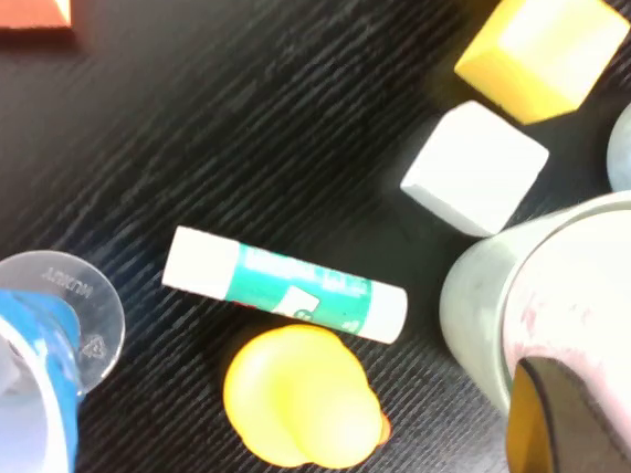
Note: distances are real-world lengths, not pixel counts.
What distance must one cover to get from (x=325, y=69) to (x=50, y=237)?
0.377ft

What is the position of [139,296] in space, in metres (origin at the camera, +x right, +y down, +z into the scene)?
(-0.061, 0.021, 0.235)

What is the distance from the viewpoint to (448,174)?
0.230m

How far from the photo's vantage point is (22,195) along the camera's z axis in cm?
23.0

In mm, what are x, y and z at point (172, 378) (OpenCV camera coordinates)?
(-50, 50, 236)

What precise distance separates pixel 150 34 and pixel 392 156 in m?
0.098

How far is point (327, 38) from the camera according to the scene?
252 millimetres

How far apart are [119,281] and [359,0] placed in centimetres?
13.6

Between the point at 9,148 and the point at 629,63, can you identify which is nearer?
the point at 9,148

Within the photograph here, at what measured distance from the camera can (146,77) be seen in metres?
0.240

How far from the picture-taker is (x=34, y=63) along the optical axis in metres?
0.233

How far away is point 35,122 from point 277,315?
107 millimetres

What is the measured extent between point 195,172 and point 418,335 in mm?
102

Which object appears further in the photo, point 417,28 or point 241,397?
point 417,28

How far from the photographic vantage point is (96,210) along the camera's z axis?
234 millimetres

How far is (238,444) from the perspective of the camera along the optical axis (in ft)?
0.783

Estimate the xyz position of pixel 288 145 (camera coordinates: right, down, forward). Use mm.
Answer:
(-10, -34, 247)

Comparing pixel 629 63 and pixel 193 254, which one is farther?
pixel 629 63

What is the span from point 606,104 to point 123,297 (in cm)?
19.7

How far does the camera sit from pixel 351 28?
25.4cm

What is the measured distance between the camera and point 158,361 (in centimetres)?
23.5
